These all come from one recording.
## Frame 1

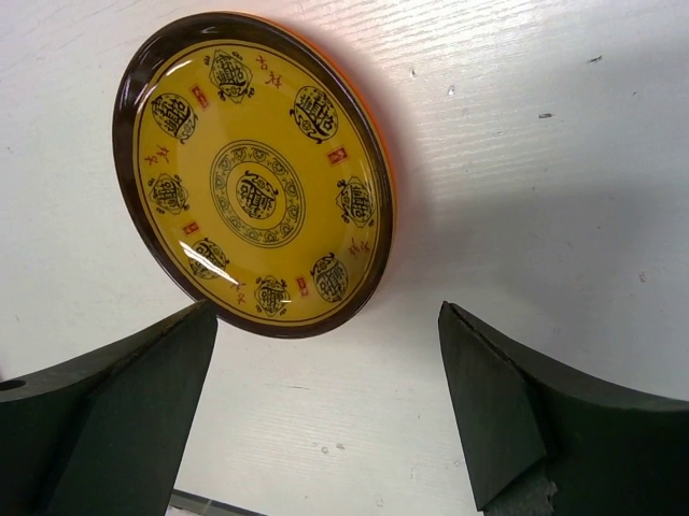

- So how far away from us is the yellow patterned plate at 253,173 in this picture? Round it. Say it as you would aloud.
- twenty centimetres
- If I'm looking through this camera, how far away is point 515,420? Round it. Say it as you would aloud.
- nine centimetres
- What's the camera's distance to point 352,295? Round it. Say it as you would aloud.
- twenty centimetres
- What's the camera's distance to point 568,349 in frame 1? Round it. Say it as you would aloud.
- nineteen centimetres
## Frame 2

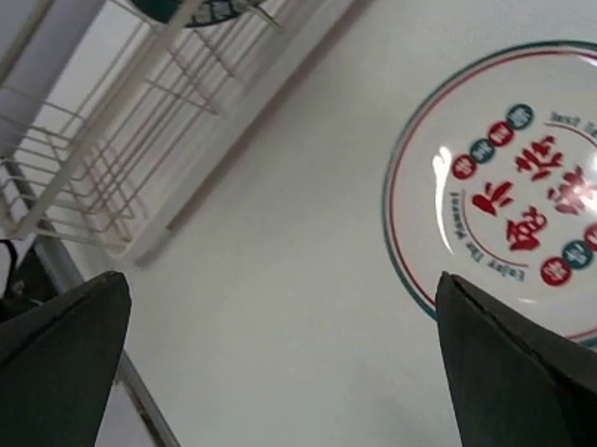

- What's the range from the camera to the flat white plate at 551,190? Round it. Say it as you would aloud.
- thirty-seven centimetres
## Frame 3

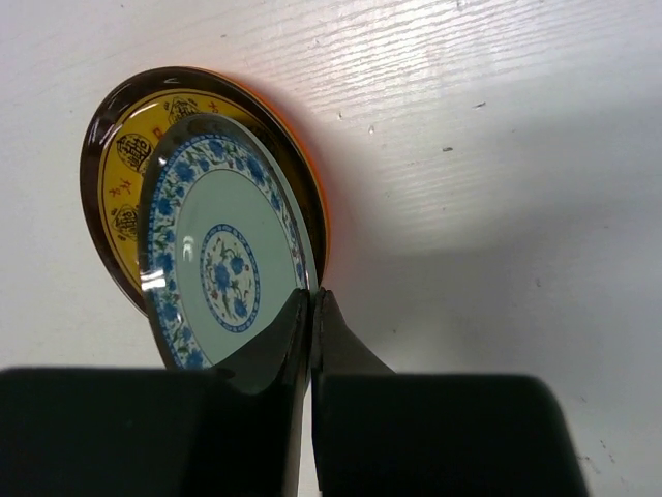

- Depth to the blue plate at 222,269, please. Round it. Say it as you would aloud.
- twenty-two centimetres
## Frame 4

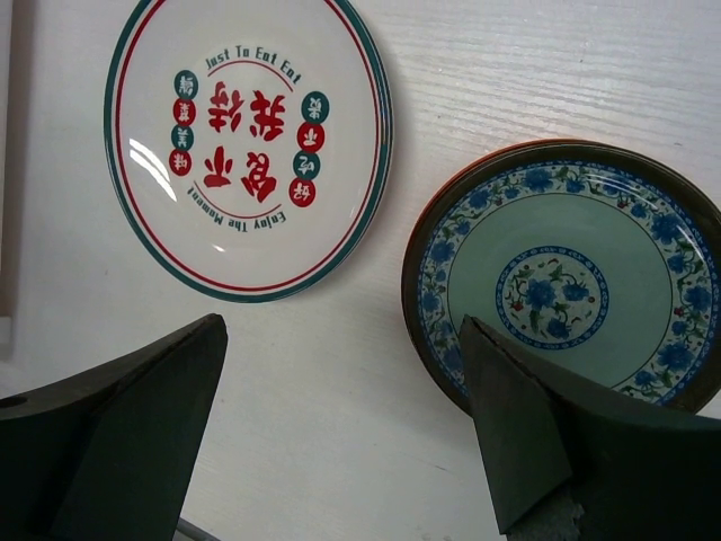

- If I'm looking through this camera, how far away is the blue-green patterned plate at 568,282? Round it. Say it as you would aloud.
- twenty-two centimetres
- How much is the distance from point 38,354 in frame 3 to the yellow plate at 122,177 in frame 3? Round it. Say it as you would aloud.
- twenty-two centimetres
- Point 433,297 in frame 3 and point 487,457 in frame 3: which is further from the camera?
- point 433,297 in frame 3
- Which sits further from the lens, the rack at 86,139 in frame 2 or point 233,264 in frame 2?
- point 233,264 in frame 2
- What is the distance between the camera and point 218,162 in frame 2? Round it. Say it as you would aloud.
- fifty-five centimetres
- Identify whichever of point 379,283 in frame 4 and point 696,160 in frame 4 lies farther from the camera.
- point 379,283 in frame 4
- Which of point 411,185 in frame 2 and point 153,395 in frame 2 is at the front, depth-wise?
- point 411,185 in frame 2
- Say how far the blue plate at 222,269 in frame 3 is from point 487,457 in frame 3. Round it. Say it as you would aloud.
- twenty centimetres
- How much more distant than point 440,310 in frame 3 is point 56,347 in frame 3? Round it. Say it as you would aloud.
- thirteen centimetres
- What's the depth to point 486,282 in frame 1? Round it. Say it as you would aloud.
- nineteen centimetres
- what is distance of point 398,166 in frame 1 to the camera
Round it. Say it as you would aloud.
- eighteen centimetres
